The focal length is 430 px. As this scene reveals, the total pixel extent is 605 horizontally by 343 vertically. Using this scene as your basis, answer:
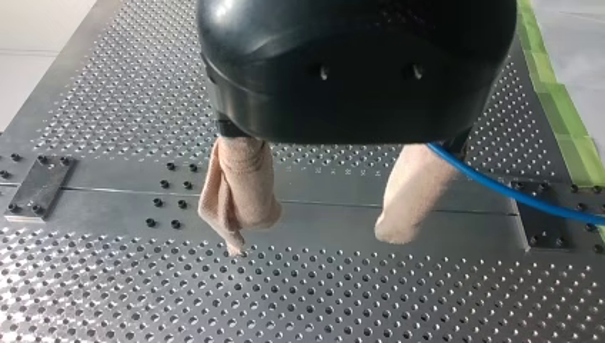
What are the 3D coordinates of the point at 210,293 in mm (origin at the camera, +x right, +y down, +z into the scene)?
(-105, 118, 471)

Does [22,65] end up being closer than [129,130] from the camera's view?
No

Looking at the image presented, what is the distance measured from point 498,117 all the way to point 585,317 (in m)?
0.306

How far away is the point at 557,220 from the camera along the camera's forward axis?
1.727 feet

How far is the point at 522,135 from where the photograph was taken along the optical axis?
623mm

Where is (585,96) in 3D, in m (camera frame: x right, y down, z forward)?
(0.435, -0.138, 0.680)

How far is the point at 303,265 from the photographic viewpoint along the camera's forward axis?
0.492 meters

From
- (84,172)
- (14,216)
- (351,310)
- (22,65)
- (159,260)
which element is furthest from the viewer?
(22,65)

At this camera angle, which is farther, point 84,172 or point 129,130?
point 129,130

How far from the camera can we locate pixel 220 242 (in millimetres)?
507

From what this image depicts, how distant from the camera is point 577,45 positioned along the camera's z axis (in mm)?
772

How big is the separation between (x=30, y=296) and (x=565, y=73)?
2.695 feet

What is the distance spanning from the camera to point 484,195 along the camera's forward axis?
554mm

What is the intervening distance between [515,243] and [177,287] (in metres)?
0.389

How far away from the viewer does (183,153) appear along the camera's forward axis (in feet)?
1.956

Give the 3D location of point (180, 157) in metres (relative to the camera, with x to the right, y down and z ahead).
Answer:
(-0.173, -0.037, 0.591)

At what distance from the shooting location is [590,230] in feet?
1.708

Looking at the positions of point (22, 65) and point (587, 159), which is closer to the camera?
point (587, 159)

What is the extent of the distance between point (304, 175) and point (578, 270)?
13.31 inches

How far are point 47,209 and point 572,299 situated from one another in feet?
2.011

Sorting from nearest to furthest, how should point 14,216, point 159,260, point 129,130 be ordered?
point 159,260 < point 14,216 < point 129,130

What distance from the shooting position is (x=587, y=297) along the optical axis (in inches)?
18.45

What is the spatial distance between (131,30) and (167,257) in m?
0.488
